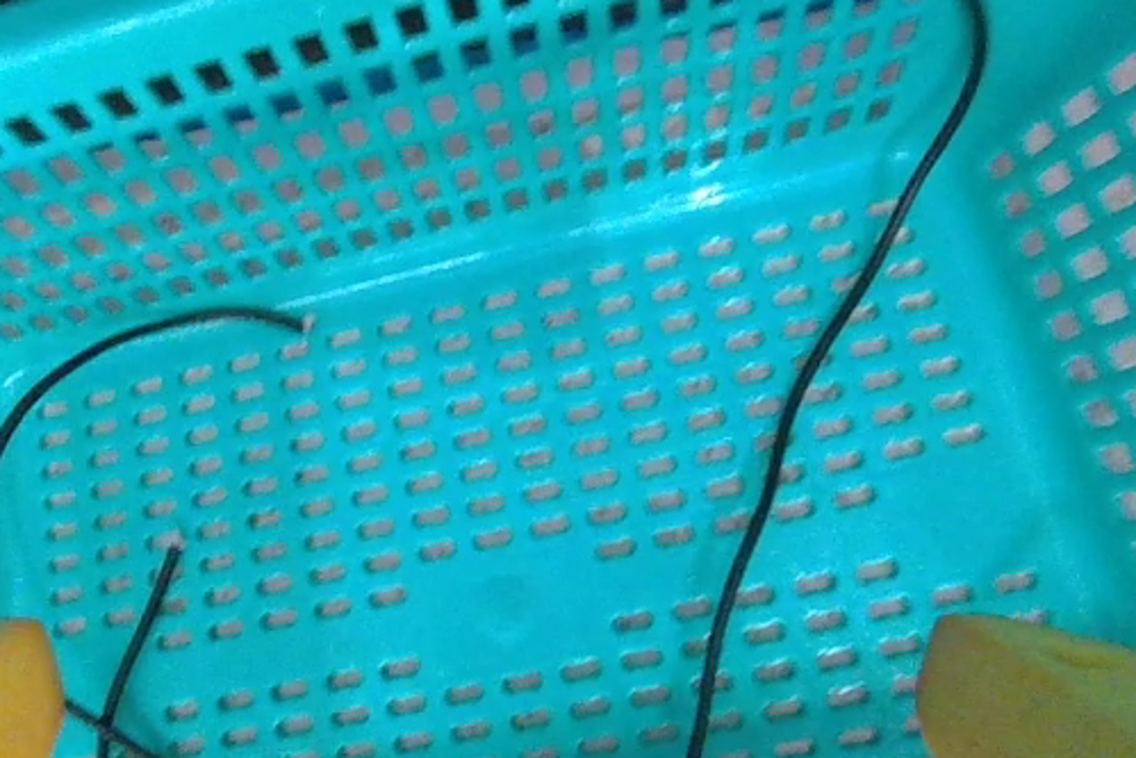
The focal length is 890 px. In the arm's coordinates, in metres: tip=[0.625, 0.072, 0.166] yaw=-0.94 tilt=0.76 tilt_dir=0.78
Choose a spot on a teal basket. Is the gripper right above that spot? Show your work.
Teal basket: at (424, 96)
Going straight down, the gripper lands at: (565, 627)
Gap right in the image ≈ -0.023 m
Gap up in the image ≈ 0.113 m
Image right, in the arm's axes = (cos(yaw), sin(yaw)) = (cos(-0.94), sin(-0.94)) = (0.590, -0.808)
Image up, in the arm's axes = (-sin(yaw), cos(yaw)) = (0.808, 0.590)
Move = gap right * image right + gap up * image up = -0.023 * (0.590, -0.808) + 0.113 * (0.808, 0.590) = (0.078, 0.085) m
Goal = tip + move = (0.625, 0.072) + (0.078, 0.085) = (0.703, 0.157) m
Length of the move = sqrt(0.078^2 + 0.085^2) = 0.115 m
Lined up (within 0.02 m)? 0.115 >= 0.02, so no
